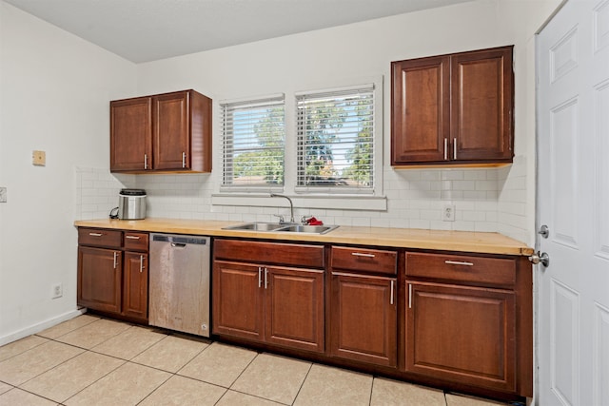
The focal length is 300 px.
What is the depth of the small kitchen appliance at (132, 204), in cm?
315.6
